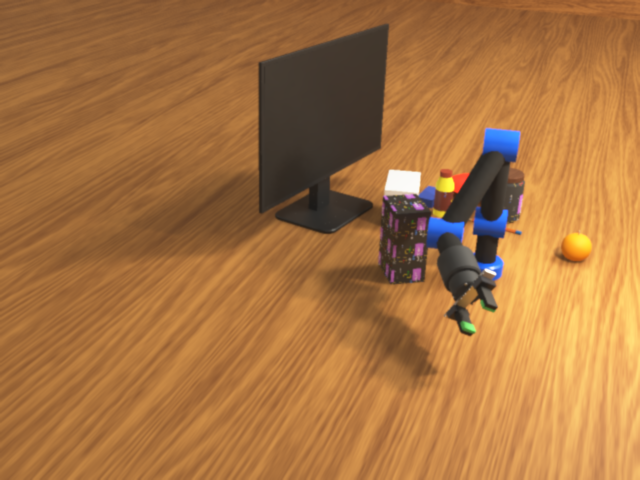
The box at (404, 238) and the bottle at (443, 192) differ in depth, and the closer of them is the box.
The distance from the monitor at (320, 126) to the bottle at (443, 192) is 0.35 metres.
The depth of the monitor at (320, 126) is 1.82 metres.
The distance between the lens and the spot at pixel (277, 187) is 1.74 metres.
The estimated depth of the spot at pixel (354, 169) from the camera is 2.23 metres.
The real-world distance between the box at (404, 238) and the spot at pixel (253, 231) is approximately 0.41 metres.
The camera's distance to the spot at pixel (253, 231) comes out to 1.84 metres.
